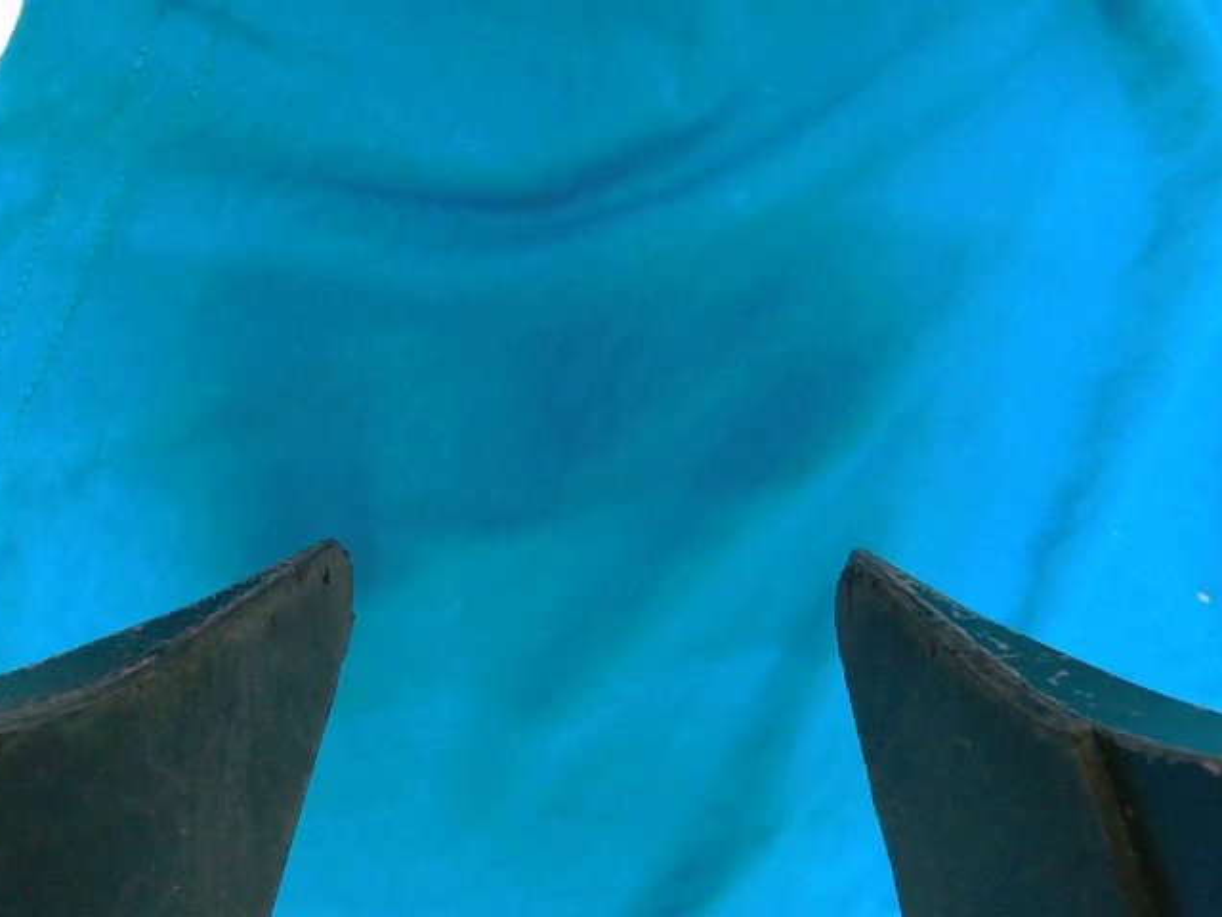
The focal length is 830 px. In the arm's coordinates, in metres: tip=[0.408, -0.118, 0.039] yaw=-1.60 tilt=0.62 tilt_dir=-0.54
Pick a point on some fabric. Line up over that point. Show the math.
Fabric: at (619, 304)
Going straight down, the gripper lands at: (558, 509)
Error right in the image ≈ 0.012 m
Error up in the image ≈ 0.042 m
Image right, in the arm's axes = (cos(yaw), sin(yaw)) = (cos(-1.60), sin(-1.60)) = (-0.029, -1.000)
Image up, in the arm's axes = (-sin(yaw), cos(yaw)) = (1.000, -0.029)
Move = error right × image right + error up × image up = 0.012 × (-0.029, -1.000) + 0.042 × (1.000, -0.029) = (0.042, -0.013) m
Target = tip + move = (0.408, -0.118) + (0.042, -0.013) = (0.450, -0.131) m
Distance to move = √(0.042² + (-0.013)²) = 0.044 m
Lined up before moving (within 0.02 m)? 0.044 ≥ 0.02, so no
